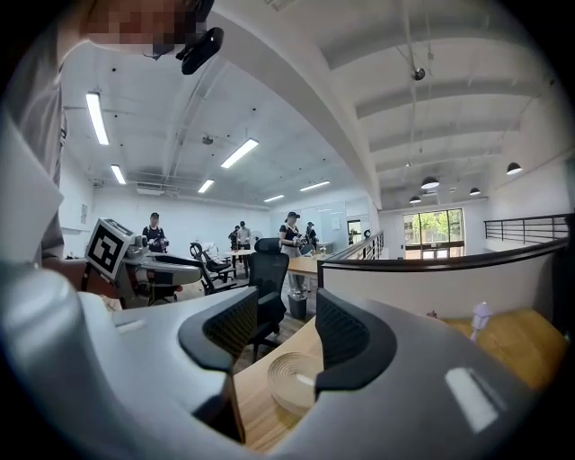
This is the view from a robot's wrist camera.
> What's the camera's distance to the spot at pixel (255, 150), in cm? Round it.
369 centimetres
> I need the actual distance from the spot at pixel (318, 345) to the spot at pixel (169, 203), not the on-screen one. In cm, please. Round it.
632 centimetres
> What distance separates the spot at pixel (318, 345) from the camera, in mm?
427 millimetres
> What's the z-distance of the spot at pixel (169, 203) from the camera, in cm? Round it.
439 centimetres
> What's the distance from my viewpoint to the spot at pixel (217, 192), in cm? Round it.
560 centimetres
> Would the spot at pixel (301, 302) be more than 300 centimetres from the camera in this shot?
No
